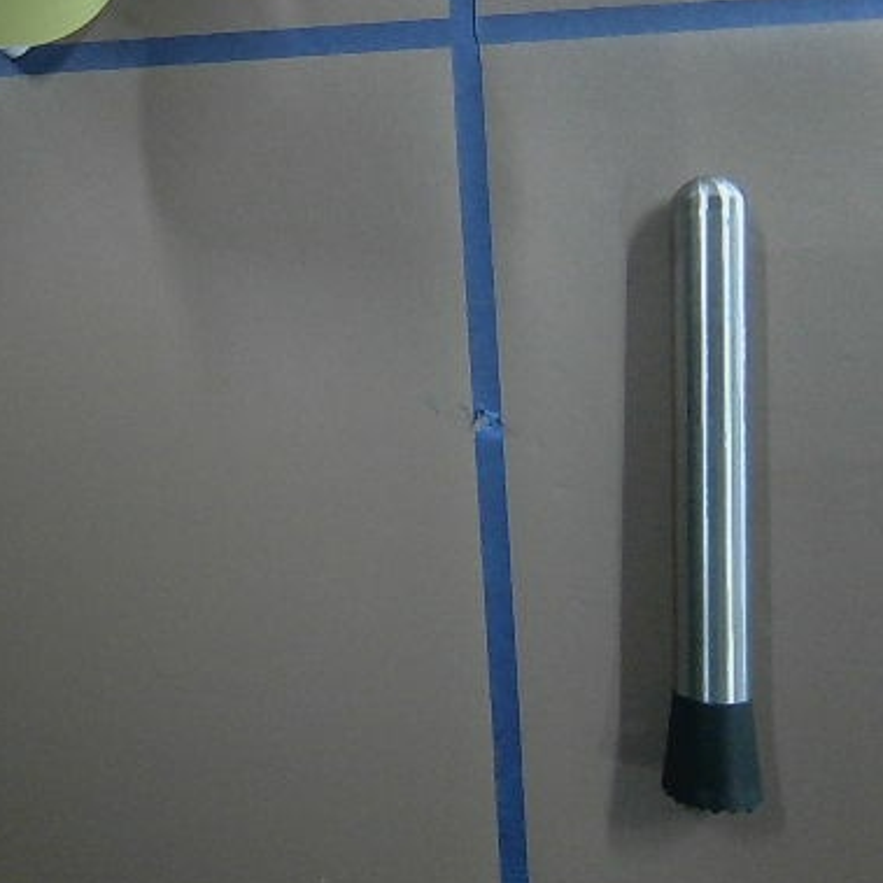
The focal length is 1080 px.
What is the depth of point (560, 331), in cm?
37.2
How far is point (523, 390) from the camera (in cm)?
37.2
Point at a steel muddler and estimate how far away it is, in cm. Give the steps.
Pixel: (707, 474)
Opposite edges: (711, 180), (711, 811)
Size in pixels = 811 - 180 = 631 px
Physical size ≈ 21.4 cm
Distance from the camera = focal length * physical size / size in pixels = 1080 * 21.4 / 631 = 36.6 cm
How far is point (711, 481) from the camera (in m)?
0.364
